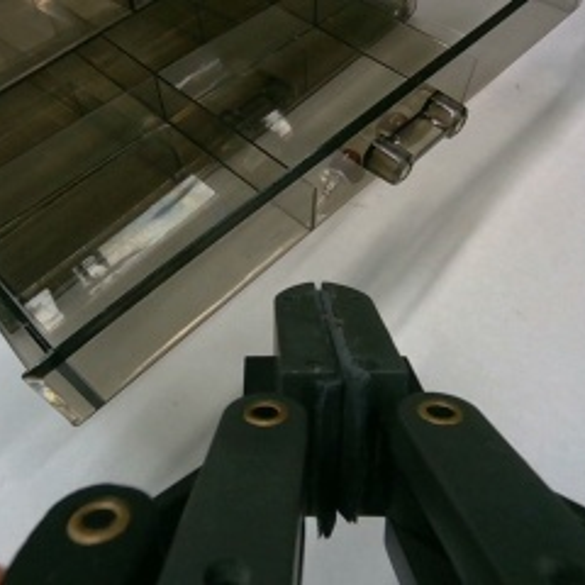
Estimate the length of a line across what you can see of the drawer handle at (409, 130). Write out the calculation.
Real span ≈ 1.3 cm
Opposite edges: (396, 115), (427, 150)
Span in the image = √((427 - 396)² + (150 - 115)²) = 47 px
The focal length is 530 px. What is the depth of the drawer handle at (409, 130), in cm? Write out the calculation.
Distance = focal length × real span / span in the image = 530 × 1.3 / 47 = 14.7 cm
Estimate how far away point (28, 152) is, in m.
0.146
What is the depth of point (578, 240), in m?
0.181
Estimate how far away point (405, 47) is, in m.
0.249
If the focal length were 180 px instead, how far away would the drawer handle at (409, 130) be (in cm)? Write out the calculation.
Distance = focal length × real span / span in the image = 180 × 1.3 / 47 = 5.0 cm
